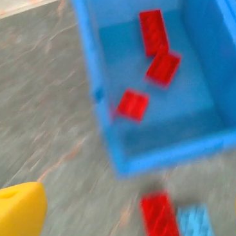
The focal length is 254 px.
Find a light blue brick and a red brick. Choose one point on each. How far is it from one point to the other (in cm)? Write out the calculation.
Light blue brick: pixel (197, 233), depth ≈ 26.3 cm
Red brick: pixel (161, 222), depth ≈ 26.8 cm
Offset in the image plane ≈ 3.8 cm
Depth offset = 26.8 − 26.3 = 0.5 cm
Distance = √(offset in the image plane² + depth offset²) = √(3.8² + 0.5²) = 3.8 cm
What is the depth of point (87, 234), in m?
0.286
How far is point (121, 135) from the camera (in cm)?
32.1
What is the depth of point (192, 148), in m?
0.258
